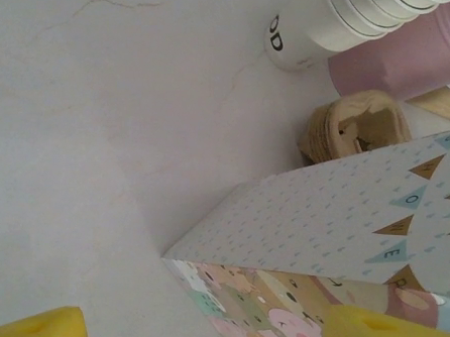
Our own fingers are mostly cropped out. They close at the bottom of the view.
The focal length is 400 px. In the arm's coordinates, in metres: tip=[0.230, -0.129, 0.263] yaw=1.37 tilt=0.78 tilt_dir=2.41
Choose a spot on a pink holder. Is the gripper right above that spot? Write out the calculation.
Pink holder: at (436, 49)
Going straight down, the gripper lands at: (63, 281)
Error right in the image ≈ 0.303 m
Error up in the image ≈ 0.206 m
Image right, in the arm's axes = (cos(yaw), sin(yaw)) = (cos(1.37), sin(1.37)) = (0.199, 0.980)
Image up, in the arm's axes = (-sin(yaw), cos(yaw)) = (-0.980, 0.199)
Move = error right × image right + error up × image up = 0.303 × (0.199, 0.980) + 0.206 × (-0.980, 0.199) = (-0.142, 0.338) m
Target = tip + move = (0.230, -0.129) + (-0.142, 0.338) = (0.088, 0.209) m
Length of the move = √((-0.142)² + 0.338²) = 0.367 m
Lined up (within 0.02 m)? 0.367 ≥ 0.02, so no
